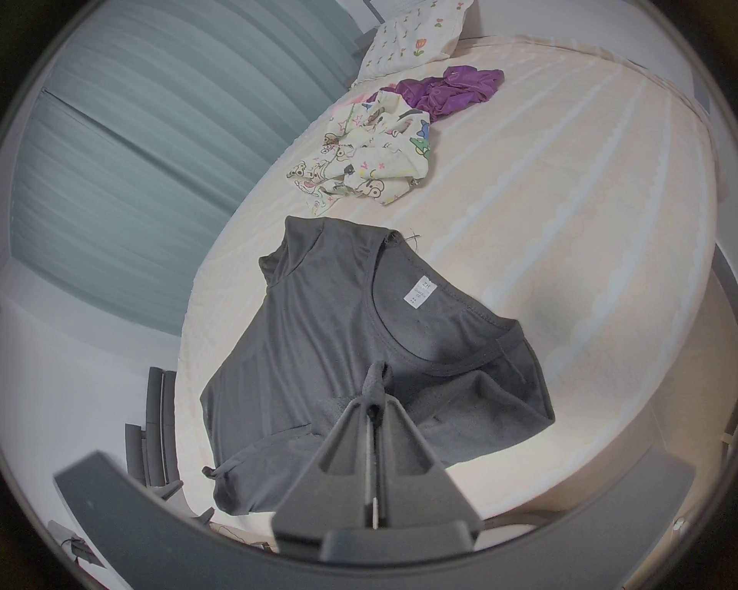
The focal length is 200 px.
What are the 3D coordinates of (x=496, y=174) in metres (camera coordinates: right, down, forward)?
(0.152, -0.143, 0.188)

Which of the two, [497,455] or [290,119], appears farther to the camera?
[290,119]

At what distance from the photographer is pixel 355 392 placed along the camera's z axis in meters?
0.190

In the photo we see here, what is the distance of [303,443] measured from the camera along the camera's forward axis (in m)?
0.198

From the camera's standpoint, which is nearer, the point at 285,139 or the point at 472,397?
the point at 472,397

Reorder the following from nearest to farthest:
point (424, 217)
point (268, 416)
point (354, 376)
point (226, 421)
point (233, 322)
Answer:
point (354, 376) < point (424, 217) < point (268, 416) < point (226, 421) < point (233, 322)

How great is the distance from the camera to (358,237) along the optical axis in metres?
0.251

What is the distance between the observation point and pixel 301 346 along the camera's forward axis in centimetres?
25.8

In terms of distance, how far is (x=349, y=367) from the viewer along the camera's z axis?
0.679 feet

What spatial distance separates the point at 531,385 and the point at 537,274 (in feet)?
0.296

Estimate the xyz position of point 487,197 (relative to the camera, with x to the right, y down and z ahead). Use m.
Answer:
(0.131, -0.108, 0.187)

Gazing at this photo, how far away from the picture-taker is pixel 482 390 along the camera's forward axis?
4.77 inches

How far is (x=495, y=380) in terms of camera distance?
0.126 meters

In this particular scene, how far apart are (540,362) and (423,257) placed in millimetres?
148

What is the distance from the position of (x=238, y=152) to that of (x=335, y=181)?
4.382ft

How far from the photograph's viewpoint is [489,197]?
185mm

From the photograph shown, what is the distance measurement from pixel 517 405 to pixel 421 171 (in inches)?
10.22

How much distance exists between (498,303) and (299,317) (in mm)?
248

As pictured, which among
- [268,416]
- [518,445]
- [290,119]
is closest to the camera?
[518,445]

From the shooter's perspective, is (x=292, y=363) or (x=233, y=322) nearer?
(x=292, y=363)

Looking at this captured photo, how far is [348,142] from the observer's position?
28.7cm

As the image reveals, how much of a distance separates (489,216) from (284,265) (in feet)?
1.093

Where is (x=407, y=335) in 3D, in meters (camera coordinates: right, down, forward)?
(0.038, 0.039, 0.187)
